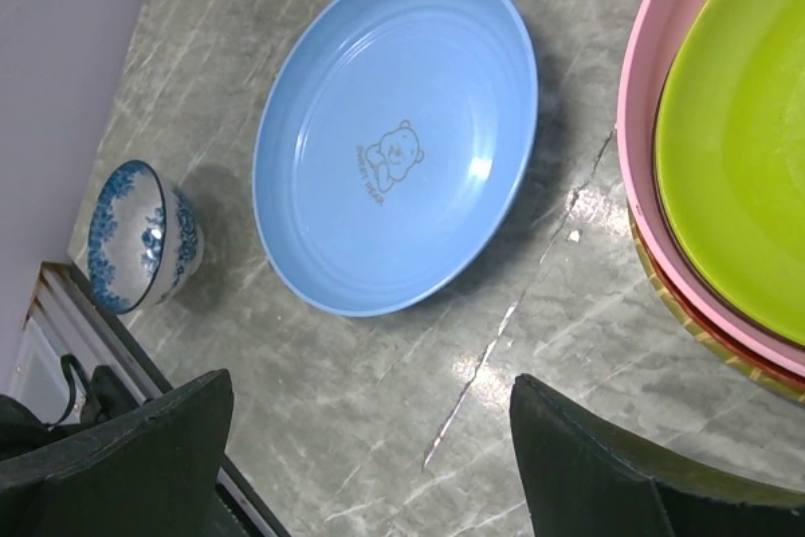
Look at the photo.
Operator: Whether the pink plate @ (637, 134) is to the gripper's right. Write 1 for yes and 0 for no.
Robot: 1
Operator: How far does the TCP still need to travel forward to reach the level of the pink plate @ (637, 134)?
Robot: 9.7cm
